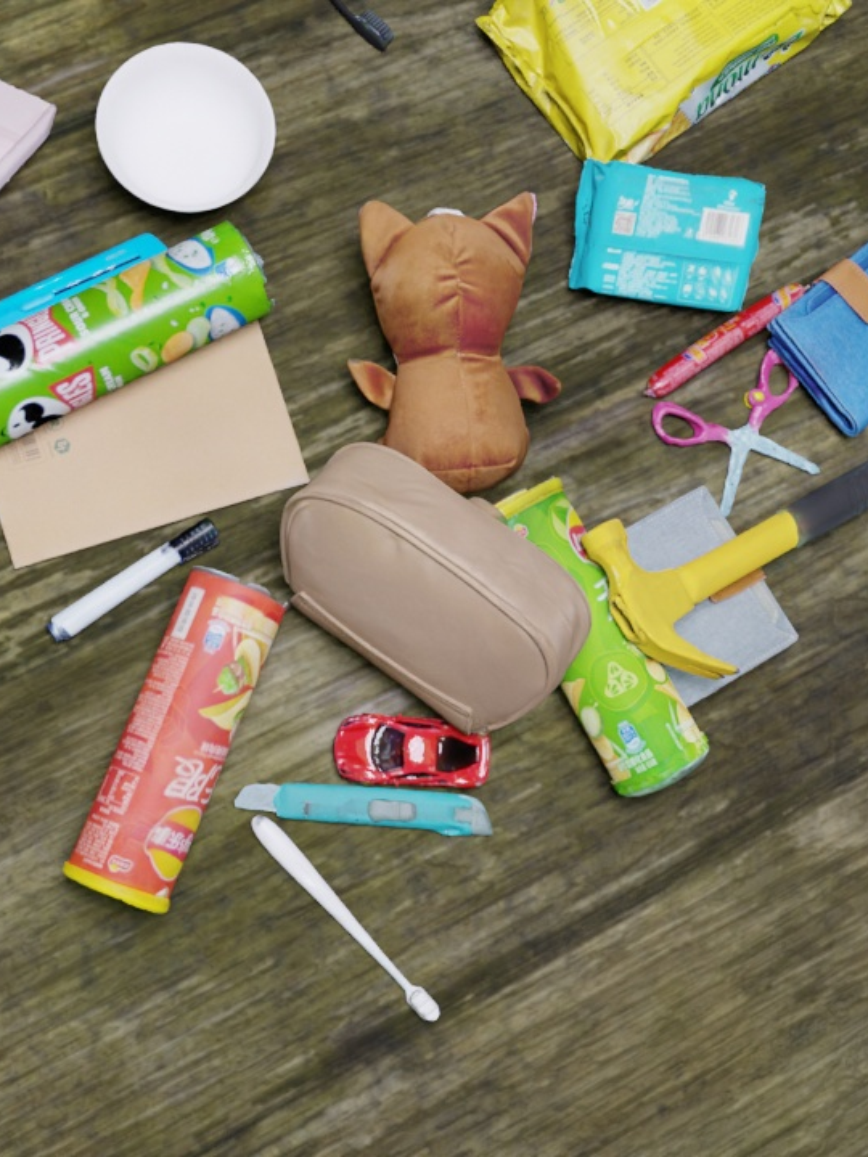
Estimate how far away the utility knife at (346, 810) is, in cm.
99.3
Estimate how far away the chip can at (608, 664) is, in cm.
100.1
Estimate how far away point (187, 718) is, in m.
0.917
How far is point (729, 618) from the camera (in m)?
1.016
